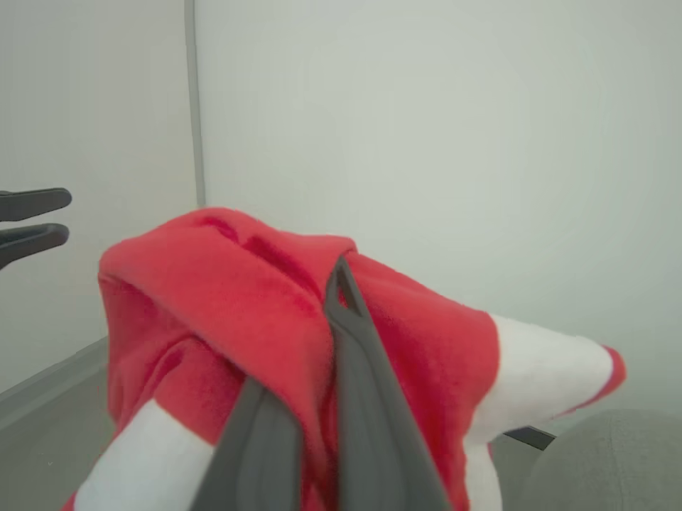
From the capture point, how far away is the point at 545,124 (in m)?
0.600

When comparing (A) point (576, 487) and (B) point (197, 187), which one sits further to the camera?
(B) point (197, 187)

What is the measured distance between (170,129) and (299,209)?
39.5 cm

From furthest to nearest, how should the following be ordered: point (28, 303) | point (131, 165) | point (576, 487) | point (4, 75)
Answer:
1. point (131, 165)
2. point (28, 303)
3. point (4, 75)
4. point (576, 487)

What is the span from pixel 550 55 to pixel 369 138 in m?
0.320

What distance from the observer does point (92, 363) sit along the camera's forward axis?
32.73 inches

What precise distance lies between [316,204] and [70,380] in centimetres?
73.3

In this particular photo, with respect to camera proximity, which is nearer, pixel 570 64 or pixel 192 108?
pixel 570 64

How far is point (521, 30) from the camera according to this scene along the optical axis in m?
0.569

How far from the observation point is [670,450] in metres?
0.404

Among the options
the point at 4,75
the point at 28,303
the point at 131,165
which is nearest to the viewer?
the point at 4,75

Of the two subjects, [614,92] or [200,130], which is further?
[200,130]

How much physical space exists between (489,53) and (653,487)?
611 mm

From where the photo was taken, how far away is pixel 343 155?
30.25 inches

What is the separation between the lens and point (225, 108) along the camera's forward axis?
863 mm

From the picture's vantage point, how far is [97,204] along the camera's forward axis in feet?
2.412

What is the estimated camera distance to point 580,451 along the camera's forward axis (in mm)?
423

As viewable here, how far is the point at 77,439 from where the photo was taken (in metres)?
0.647

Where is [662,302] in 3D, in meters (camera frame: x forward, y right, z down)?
(0.611, 0.521, 0.077)

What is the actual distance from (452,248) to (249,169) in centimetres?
52.4

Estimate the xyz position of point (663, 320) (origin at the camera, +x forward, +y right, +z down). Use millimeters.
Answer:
(618, 529, 107)

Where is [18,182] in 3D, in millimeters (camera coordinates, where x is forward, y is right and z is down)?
(583, -602, -138)

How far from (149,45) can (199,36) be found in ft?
0.451
